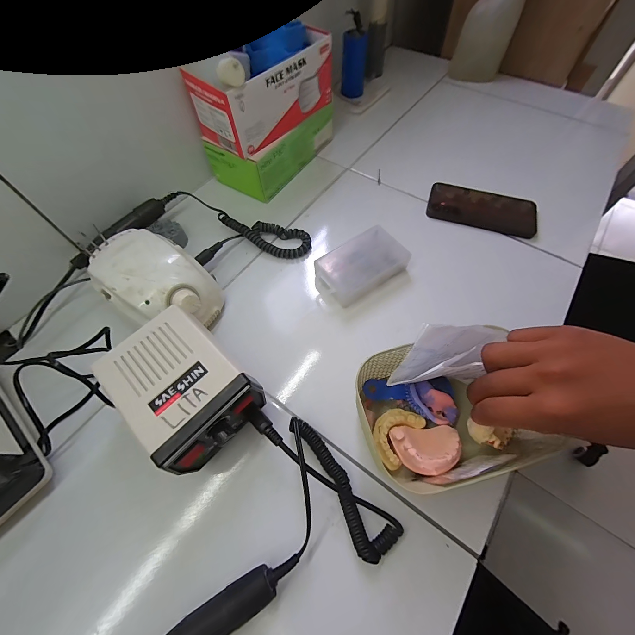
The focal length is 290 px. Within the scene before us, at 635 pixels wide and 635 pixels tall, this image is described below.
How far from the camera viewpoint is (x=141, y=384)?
25.7 centimetres

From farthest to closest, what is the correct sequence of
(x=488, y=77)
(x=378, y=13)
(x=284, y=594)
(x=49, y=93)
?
1. (x=488, y=77)
2. (x=378, y=13)
3. (x=49, y=93)
4. (x=284, y=594)

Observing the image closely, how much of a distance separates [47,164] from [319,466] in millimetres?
473

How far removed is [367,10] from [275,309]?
29.27 inches

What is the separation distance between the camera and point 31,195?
33.5 cm

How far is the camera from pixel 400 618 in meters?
0.245

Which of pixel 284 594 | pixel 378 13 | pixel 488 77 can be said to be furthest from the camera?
pixel 488 77

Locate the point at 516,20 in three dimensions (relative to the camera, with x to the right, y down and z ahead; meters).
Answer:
(0.412, -0.615, 0.595)

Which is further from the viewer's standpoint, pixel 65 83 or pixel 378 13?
pixel 378 13

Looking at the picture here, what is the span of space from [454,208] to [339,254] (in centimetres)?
21.4

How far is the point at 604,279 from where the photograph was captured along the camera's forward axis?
873mm

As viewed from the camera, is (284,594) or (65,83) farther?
(65,83)

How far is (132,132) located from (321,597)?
0.606 meters

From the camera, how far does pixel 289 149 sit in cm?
46.8

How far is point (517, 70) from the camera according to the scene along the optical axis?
0.668m

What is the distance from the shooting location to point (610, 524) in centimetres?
90.4

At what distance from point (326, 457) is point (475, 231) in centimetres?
39.6

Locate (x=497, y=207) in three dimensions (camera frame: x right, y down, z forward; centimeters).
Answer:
(28.1, -17.2, 44.9)

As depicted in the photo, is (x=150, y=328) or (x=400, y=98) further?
(x=400, y=98)

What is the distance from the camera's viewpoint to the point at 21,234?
14.80 inches

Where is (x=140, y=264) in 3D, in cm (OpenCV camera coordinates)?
(-20.4, -6.1, 32.9)

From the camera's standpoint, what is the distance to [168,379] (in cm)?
26.0

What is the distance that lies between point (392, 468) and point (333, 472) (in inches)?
2.28
